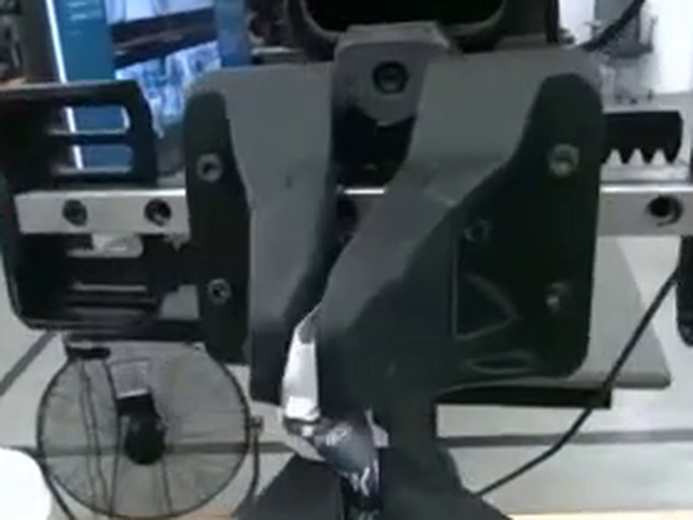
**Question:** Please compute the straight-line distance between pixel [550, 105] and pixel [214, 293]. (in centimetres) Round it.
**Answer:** approximately 7 centimetres

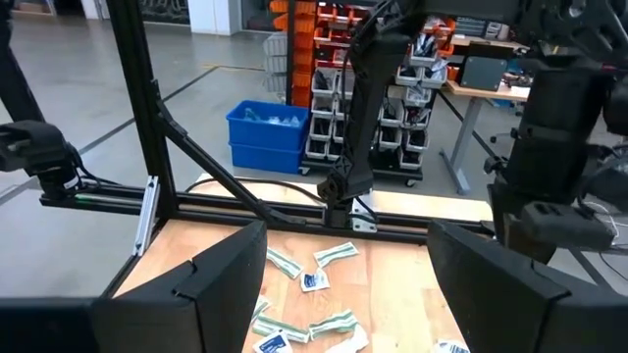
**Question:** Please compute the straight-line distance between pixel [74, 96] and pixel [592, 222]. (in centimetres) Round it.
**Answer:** approximately 437 centimetres

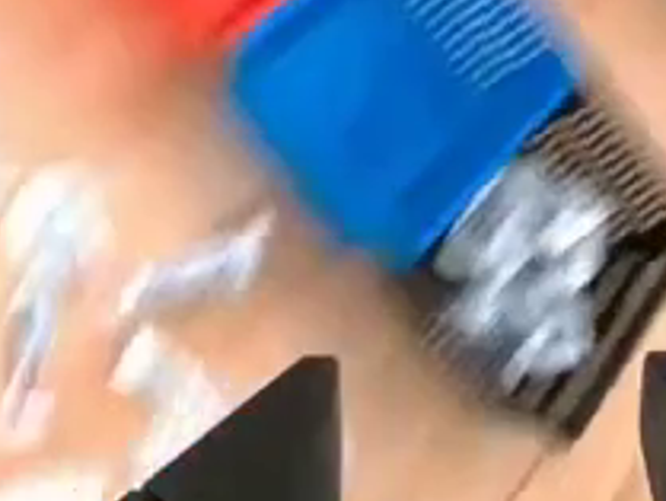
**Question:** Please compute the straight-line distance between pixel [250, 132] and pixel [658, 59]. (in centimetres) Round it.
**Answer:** approximately 30 centimetres

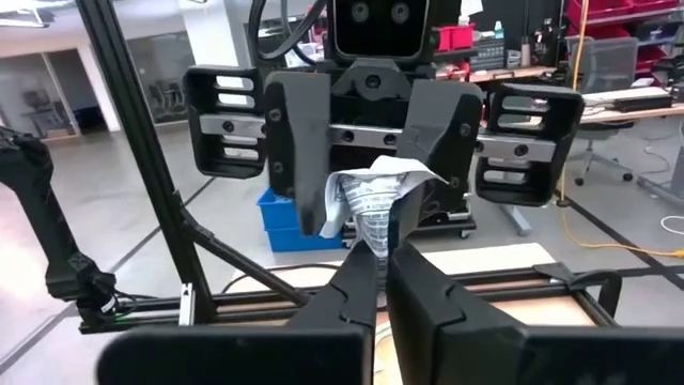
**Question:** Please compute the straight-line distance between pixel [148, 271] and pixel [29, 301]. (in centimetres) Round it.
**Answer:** approximately 80 centimetres

